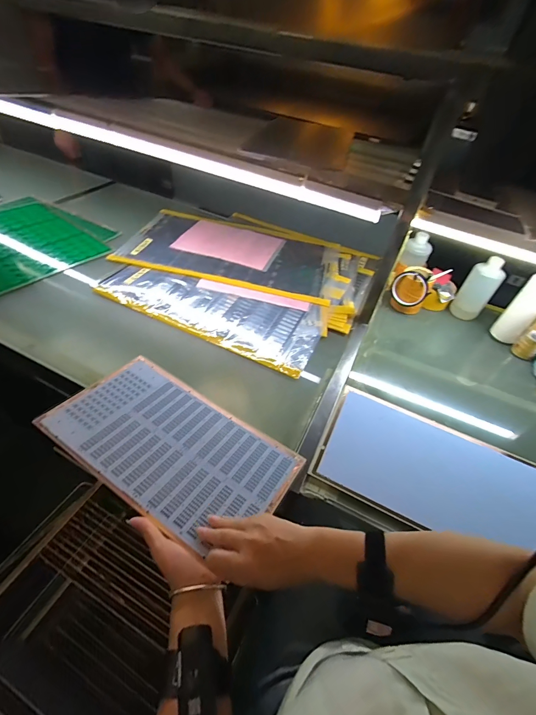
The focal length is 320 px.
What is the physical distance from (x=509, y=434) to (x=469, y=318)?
0.378m

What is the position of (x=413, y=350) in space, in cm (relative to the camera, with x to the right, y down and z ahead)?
(44.2, -2.2, 98.6)

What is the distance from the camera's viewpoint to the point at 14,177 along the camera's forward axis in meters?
1.539

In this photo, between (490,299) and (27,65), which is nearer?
(490,299)

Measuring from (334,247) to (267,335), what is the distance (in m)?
0.472

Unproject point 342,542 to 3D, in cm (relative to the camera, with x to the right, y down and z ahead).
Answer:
(8.5, 20.9, 36.8)

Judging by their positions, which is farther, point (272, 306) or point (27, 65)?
point (27, 65)

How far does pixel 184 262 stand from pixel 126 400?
0.476 metres

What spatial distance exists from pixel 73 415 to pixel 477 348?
92.4 centimetres

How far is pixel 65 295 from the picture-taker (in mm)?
751

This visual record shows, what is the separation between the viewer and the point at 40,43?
3.950ft

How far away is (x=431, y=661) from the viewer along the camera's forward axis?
0.827 ft

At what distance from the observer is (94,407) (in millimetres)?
569

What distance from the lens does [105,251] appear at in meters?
0.947

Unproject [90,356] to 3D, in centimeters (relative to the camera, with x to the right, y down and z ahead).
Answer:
(-36.7, -0.3, 67.1)

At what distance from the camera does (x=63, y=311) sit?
2.340ft

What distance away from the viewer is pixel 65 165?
1.461m

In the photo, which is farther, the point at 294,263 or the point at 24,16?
the point at 24,16

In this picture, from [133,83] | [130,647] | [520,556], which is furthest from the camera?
[133,83]

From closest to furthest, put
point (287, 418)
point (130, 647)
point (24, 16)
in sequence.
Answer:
point (287, 418) < point (130, 647) < point (24, 16)

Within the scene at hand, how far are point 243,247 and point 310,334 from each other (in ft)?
1.332

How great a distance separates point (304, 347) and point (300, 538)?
44.4cm

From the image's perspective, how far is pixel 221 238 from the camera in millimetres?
1019
